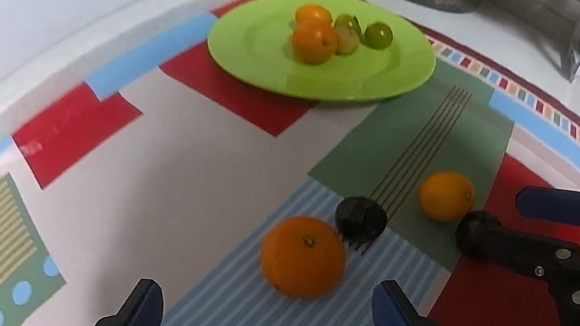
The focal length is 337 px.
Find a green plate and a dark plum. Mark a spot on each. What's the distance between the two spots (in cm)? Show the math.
Green plate: at (261, 55), depth ≈ 29.0 cm
Dark plum: at (360, 216), depth ≈ 17.0 cm
Offset in the image plane ≈ 15.0 cm
Depth offset = 29.0 - 17.0 = 12.0 cm
Total distance = √(offset in the image plane² + depth offset²) = √(15.0² + 12.0²) = 19.2 cm
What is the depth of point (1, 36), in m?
0.19
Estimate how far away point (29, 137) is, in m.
0.24
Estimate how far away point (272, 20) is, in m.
0.33
